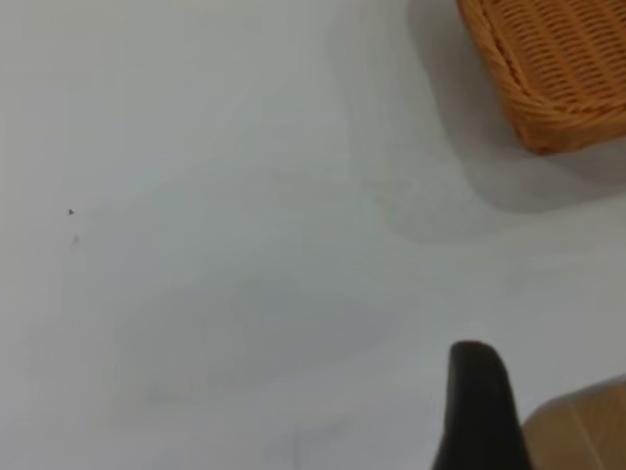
Estimate how far the point at (61, 263) lies from the point at (596, 167) in the physical scene. A rough figure will do.
Answer: 13in
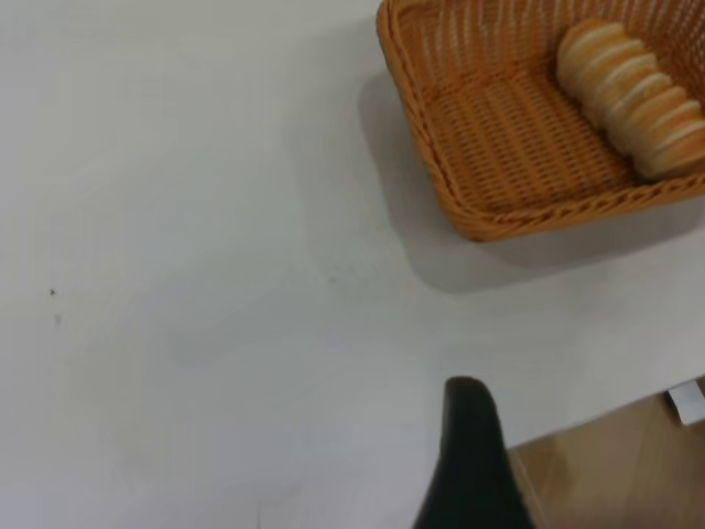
Estimate how far the point at (64, 126) lies from the point at (507, 78) in the physical scene. A rough figure will do.
Answer: 14in
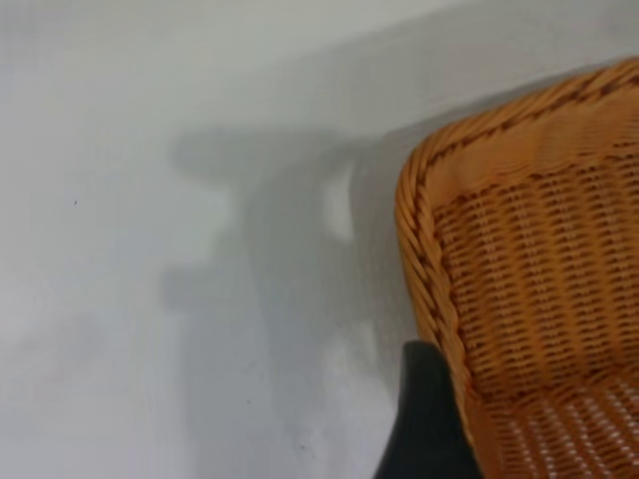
Estimate how far the point at (464, 299) lies from the point at (584, 43) in the physical scene. A rough figure will do.
Answer: 7in
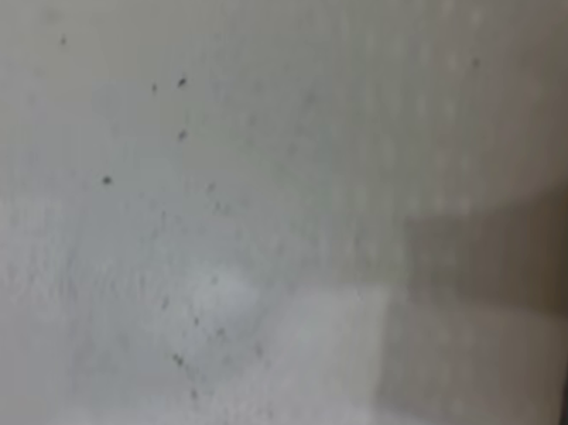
Estimate how far the point at (386, 220) lies from the point at (93, 418) in the physical scene. A rough figure will do.
Answer: 3in
